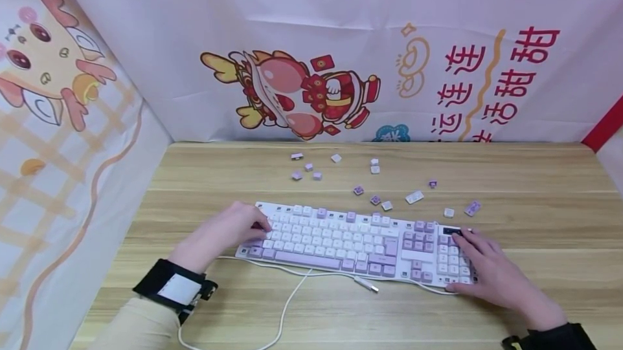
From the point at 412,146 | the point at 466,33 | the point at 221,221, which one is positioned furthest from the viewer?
the point at 412,146

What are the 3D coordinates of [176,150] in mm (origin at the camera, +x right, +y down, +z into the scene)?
(-311, -62, 784)

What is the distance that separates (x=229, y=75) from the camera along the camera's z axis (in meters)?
0.67

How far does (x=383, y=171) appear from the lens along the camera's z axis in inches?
26.61

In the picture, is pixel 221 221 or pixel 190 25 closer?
pixel 221 221

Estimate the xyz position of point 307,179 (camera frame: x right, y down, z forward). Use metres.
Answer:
(-0.007, 0.010, 0.684)

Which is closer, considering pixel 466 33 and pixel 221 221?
pixel 221 221

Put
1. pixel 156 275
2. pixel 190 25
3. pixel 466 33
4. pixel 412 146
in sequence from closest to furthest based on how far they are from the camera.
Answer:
pixel 156 275, pixel 466 33, pixel 190 25, pixel 412 146

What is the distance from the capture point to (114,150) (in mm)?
624

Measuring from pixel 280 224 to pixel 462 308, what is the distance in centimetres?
36.0

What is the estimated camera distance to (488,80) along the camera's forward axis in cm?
58.0

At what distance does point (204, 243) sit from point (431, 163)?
19.38 inches

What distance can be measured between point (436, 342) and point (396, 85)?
521 mm

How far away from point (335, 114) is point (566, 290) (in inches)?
22.37

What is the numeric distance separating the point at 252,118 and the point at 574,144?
2.567 feet

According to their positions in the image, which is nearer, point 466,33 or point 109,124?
point 466,33

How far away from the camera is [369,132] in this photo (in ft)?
2.42

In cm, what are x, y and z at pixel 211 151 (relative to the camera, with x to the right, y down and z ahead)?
(-23.0, -6.1, 77.2)

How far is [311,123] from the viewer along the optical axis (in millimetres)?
704

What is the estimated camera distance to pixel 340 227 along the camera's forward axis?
574mm

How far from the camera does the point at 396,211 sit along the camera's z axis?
61.2 centimetres

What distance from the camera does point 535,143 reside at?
2.304 ft

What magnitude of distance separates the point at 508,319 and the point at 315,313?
0.32m
